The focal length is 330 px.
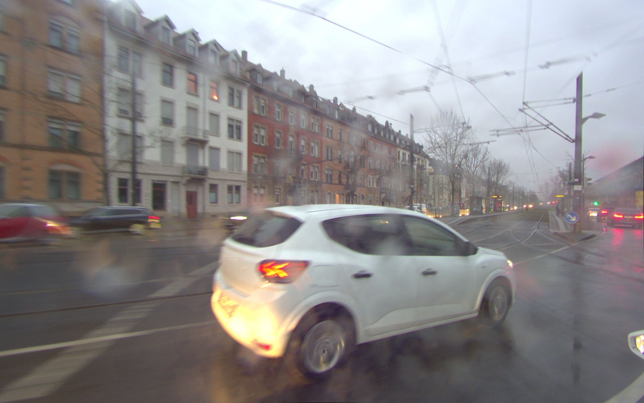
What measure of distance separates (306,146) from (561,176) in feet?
115

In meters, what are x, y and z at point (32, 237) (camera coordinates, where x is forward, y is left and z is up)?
(12.00, 10.62, -1.18)

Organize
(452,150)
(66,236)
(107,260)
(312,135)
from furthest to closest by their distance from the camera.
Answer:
(312,135)
(452,150)
(66,236)
(107,260)

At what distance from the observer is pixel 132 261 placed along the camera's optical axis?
27.3ft

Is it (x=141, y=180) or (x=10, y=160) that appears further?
(x=141, y=180)

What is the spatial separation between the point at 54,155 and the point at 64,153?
0.63m

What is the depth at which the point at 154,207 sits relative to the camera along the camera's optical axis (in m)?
29.9

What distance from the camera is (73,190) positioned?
24.8 metres

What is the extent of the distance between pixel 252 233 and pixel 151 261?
695 centimetres

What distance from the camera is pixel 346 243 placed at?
10.2 ft

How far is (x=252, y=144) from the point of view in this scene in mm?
39417

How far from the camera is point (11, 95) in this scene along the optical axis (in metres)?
21.6

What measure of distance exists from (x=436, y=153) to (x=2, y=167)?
35.8 m

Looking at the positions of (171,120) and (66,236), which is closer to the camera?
(66,236)

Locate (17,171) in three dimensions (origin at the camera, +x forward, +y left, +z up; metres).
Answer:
(21.85, 20.32, 2.07)

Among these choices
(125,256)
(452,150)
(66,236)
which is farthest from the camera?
(452,150)

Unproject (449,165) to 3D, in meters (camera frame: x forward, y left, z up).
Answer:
(34.20, -13.01, 3.81)

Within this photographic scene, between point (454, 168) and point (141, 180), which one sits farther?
point (454, 168)

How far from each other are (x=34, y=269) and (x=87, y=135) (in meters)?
22.2

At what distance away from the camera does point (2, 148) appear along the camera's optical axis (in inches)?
838

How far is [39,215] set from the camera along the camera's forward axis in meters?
12.1

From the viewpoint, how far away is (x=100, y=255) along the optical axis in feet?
30.6

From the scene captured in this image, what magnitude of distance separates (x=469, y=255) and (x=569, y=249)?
685 inches
